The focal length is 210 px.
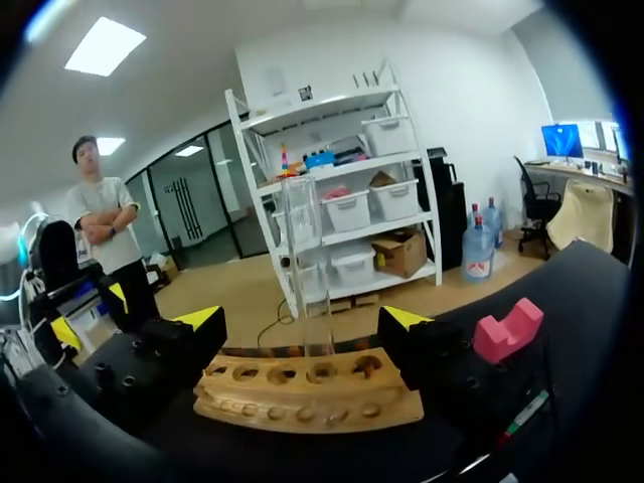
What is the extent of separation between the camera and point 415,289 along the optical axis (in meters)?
1.437

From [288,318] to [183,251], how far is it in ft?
10.021

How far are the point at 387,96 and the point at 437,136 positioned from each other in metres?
0.725

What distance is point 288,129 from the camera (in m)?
1.653

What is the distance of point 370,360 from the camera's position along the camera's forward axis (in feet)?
0.398

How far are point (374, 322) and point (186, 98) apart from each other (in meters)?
3.519

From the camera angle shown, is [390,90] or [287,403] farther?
[390,90]

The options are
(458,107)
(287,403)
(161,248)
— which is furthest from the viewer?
(161,248)

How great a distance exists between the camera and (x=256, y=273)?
2711 millimetres

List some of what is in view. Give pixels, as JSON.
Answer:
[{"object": "wooden rack", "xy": [307, 395]}, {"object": "pen", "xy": [527, 407]}, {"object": "pink block", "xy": [508, 326]}, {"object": "clear test tube", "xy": [305, 263]}]

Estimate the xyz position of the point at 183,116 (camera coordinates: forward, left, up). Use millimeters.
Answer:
(2760, 2126, 2018)

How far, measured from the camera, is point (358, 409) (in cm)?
13.6

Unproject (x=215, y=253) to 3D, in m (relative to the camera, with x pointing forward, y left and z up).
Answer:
(3.558, 1.655, -0.337)

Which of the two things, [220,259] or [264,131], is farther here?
[220,259]

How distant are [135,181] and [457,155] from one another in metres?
5.518

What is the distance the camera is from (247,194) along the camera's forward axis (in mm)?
3217

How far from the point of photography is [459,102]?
137.5 cm

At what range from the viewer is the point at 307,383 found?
0.377 ft
